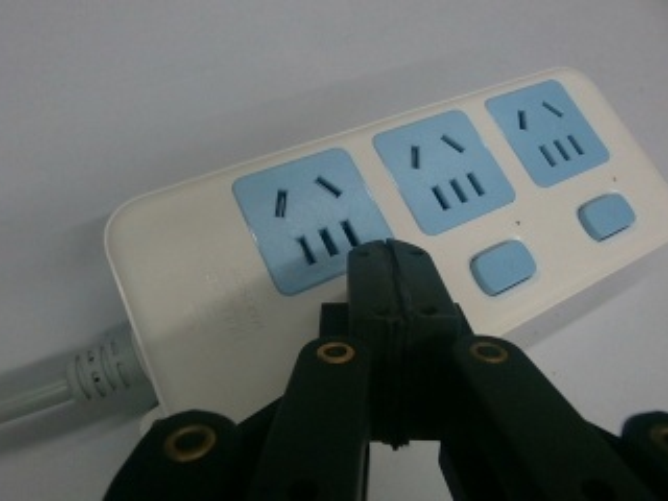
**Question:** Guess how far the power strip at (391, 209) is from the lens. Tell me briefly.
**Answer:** Seen from the camera, the power strip at (391, 209) lies at a depth of 4.9 in.

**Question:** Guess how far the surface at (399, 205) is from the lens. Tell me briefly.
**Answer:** Seen from the camera, the surface at (399, 205) lies at a depth of 4.9 in.

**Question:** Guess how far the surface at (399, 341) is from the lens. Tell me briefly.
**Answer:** Seen from the camera, the surface at (399, 341) lies at a depth of 3.0 in.

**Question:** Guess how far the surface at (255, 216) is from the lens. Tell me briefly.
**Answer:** Seen from the camera, the surface at (255, 216) lies at a depth of 4.6 in.

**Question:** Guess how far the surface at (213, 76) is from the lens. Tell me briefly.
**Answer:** Seen from the camera, the surface at (213, 76) lies at a depth of 6.6 in.

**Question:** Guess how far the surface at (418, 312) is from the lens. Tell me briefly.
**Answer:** Seen from the camera, the surface at (418, 312) lies at a depth of 3.0 in.

